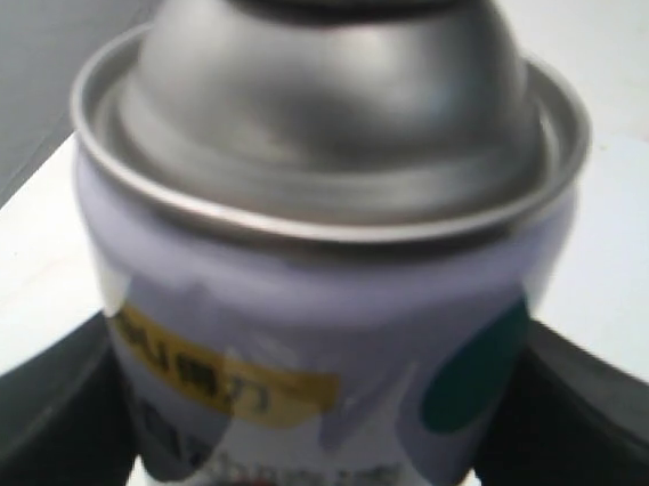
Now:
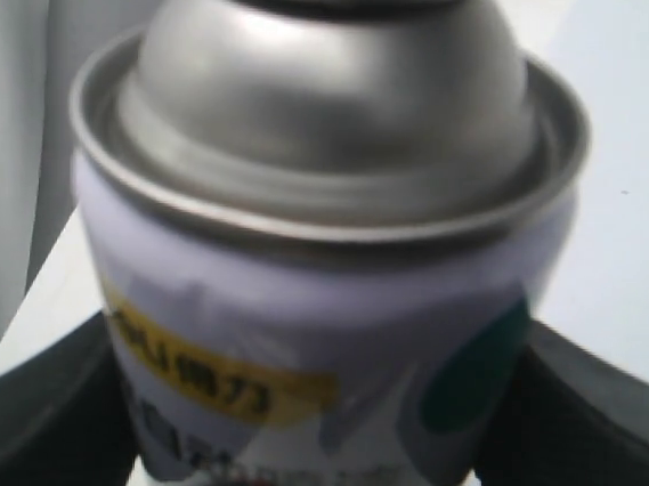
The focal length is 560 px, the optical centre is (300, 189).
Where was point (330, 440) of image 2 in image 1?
moved
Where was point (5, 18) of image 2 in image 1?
out of view
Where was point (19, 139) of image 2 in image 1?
out of view
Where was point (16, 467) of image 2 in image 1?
on the gripper
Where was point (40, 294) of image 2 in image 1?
out of view
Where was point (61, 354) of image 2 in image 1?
on the gripper
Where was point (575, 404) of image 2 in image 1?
on the gripper
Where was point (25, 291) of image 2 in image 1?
out of view
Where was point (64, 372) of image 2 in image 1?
on the gripper
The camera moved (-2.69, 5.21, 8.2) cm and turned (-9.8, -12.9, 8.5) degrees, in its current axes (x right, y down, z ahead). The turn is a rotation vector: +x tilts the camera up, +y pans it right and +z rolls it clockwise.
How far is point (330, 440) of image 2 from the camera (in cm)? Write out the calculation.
Same point in image 1: it moved, so can't triangulate
Depth: about 6.8 cm
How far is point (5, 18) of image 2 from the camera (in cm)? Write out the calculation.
Same point in image 1: out of view, so can't triangulate
Depth: about 58.2 cm
